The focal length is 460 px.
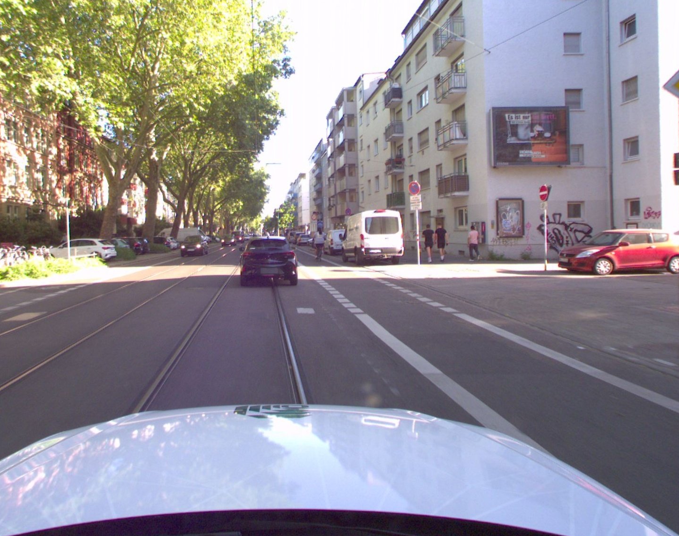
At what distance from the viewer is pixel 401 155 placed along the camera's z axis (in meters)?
35.5

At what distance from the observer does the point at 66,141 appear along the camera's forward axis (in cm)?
4484

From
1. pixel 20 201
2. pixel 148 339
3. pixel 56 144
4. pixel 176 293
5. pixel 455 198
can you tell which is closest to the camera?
pixel 148 339

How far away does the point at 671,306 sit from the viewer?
10072 millimetres

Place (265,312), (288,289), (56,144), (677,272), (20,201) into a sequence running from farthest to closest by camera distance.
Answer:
(56,144) > (20,201) > (677,272) > (288,289) > (265,312)

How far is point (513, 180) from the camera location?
2354cm

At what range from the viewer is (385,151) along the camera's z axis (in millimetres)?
39861

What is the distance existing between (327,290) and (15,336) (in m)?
7.60

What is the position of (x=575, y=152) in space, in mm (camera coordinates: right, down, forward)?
(11238, -5666, 24256)

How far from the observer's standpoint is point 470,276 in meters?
16.6

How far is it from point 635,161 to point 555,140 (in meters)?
3.28

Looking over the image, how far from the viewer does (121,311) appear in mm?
8769

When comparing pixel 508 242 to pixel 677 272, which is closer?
pixel 677 272

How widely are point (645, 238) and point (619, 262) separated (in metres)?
1.40

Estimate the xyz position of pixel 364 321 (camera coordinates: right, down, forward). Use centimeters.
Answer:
(36, 92, 832)

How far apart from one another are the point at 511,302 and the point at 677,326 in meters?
2.95

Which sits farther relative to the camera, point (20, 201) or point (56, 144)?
point (56, 144)

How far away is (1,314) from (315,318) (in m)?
6.53

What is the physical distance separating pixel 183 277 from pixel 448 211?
17.5 m

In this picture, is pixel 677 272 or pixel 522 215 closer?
pixel 677 272

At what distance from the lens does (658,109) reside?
21.4 metres

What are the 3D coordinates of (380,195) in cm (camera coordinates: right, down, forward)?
(335, -647, 4211)

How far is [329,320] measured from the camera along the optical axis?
821cm
